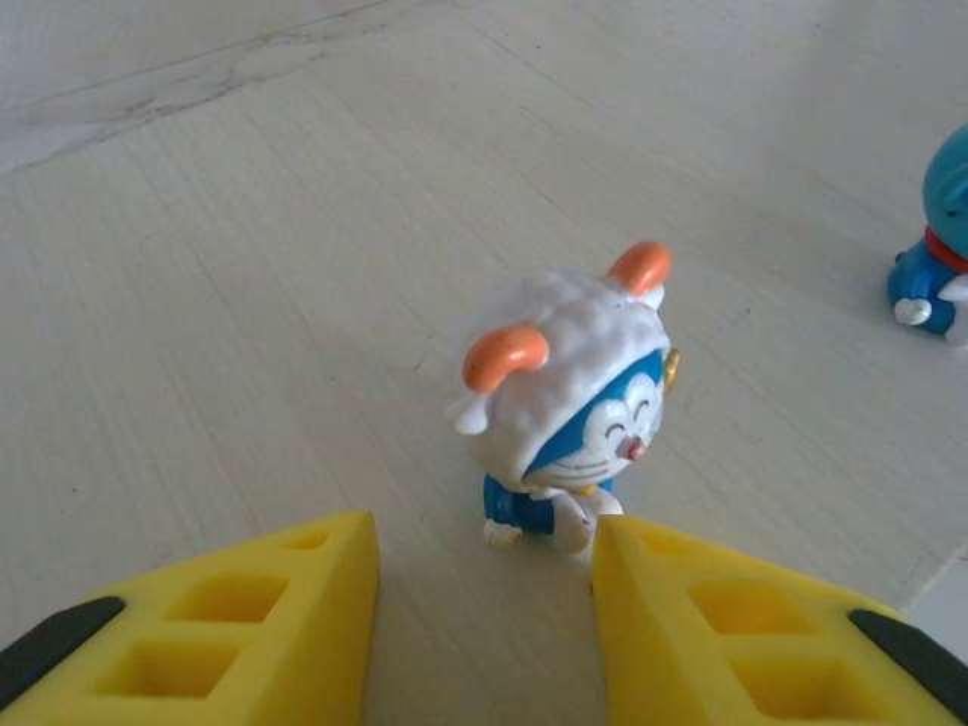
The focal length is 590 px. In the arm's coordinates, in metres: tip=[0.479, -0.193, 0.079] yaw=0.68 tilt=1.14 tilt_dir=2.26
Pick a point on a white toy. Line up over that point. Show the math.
White toy: at (567, 401)
Where the gripper would land: (487, 545)
Error right in the image ≈ 0.009 m
Error up in the image ≈ 0.003 m
Image right, in the arm's axes = (cos(yaw), sin(yaw)) = (cos(0.68), sin(0.68)) = (0.778, 0.629)
Image up, in the arm's axes = (-sin(yaw), cos(yaw)) = (-0.629, 0.778)
Move = error right · image right + error up · image up = 0.009 · (0.778, 0.629) + 0.003 · (-0.629, 0.778) = (0.005, 0.008) m
Goal = tip + move = (0.479, -0.193) + (0.005, 0.008) = (0.484, -0.185) m
Distance to move = √(0.005² + 0.008²) = 0.009 m
Lined up already (within 0.02 m)? 0.009 < 0.02, so yes
